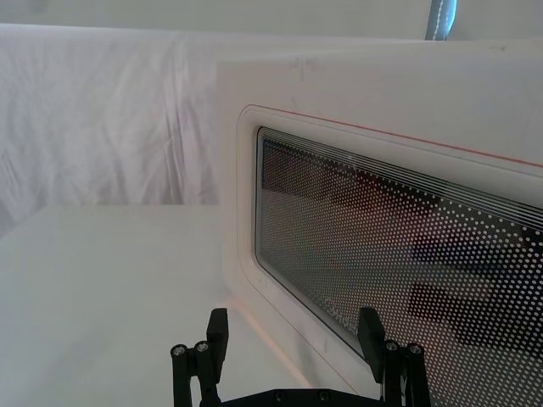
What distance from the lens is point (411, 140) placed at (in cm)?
15.4

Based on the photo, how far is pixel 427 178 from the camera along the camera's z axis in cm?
15.9

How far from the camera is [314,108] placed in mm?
204

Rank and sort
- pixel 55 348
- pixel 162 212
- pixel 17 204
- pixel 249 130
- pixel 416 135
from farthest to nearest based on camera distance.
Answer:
pixel 17 204, pixel 162 212, pixel 55 348, pixel 249 130, pixel 416 135

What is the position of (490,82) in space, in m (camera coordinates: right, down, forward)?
(0.079, -0.044, 0.122)

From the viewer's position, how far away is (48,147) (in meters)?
0.644

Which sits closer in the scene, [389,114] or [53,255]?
[389,114]

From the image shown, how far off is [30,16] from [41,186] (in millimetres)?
420

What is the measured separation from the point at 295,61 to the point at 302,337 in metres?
0.210

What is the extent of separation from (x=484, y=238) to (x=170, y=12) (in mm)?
877

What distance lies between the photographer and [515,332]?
0.469 feet

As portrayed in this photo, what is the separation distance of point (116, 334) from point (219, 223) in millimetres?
267

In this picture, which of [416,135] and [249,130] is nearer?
[416,135]

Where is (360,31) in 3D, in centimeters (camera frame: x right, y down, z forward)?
(21.9, -43.9, 85.0)

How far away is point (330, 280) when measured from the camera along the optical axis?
0.779 ft

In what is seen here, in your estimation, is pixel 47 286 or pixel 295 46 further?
pixel 295 46

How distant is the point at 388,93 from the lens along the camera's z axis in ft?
0.521

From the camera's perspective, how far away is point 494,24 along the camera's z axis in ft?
2.888

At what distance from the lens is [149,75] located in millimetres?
617

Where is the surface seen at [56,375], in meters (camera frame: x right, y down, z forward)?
(-0.190, 0.150, 0.291)

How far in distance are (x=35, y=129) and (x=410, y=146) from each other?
0.709 metres

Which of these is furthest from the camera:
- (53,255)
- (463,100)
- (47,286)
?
(53,255)

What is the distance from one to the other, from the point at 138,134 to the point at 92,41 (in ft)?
0.574
